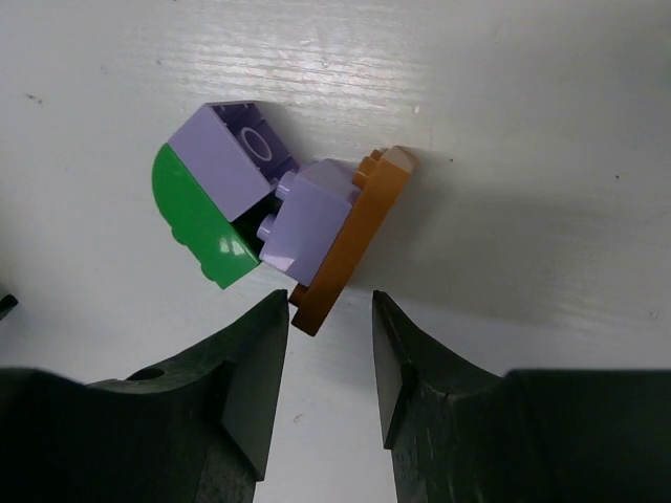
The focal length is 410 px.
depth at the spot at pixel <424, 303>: 16 cm
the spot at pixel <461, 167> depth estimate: 14 cm
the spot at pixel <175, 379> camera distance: 7 cm
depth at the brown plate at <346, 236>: 12 cm
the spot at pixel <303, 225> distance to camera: 12 cm
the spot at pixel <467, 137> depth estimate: 13 cm
